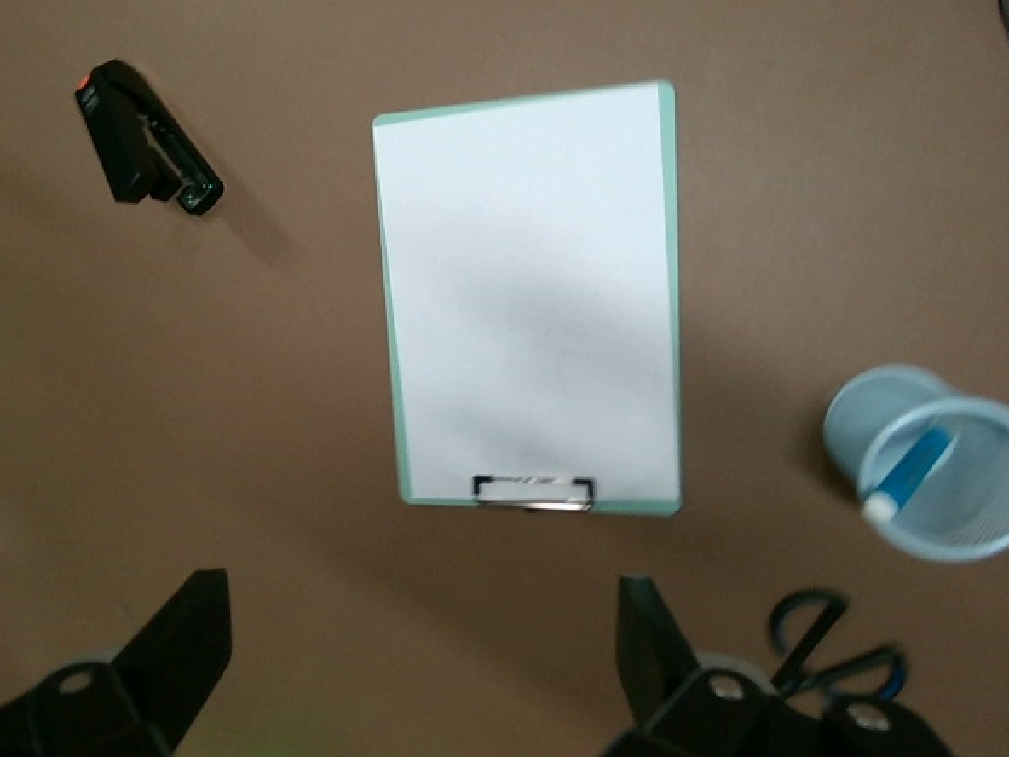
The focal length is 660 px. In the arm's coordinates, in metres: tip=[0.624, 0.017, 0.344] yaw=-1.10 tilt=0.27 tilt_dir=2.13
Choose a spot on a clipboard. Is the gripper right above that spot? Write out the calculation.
Clipboard: at (527, 210)
Where the gripper would land: (575, 368)
Error right in the picture ≈ -0.036 m
Error up in the picture ≈ 0.117 m
Picture right, in the arm's axes = (cos(yaw), sin(yaw)) = (cos(-1.10), sin(-1.10)) = (0.454, -0.891)
Picture up, in the arm's axes = (-sin(yaw), cos(yaw)) = (0.891, 0.454)
Move = error right * picture right + error up * picture up = -0.036 * (0.454, -0.891) + 0.117 * (0.891, 0.454) = (0.088, 0.085) m
Goal = tip + move = (0.624, 0.017) + (0.088, 0.085) = (0.712, 0.102) m
Distance to move = sqrt(0.088^2 + 0.085^2) = 0.122 m
Lined up (within 0.02 m)? 0.122 >= 0.02, so no
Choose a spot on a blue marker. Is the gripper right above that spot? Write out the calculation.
Blue marker: at (883, 502)
Where the gripper would land: (575, 368)
Error right in the picture ≈ 0.178 m
Error up in the picture ≈ -0.049 m
Picture right, in the arm's axes = (cos(yaw), sin(yaw)) = (cos(-1.10), sin(-1.10)) = (0.454, -0.891)
Picture up, in the arm's axes = (-sin(yaw), cos(yaw)) = (0.891, 0.454)
Move = error right * picture right + error up * picture up = 0.178 * (0.454, -0.891) + (-0.049) * (0.891, 0.454) = (0.037, -0.181) m
Goal = tip + move = (0.624, 0.017) + (0.037, -0.181) = (0.661, -0.164) m
Distance to move = sqrt(0.037^2 + (-0.181)^2) = 0.185 m
Lined up (within 0.02 m)? 0.185 >= 0.02, so no
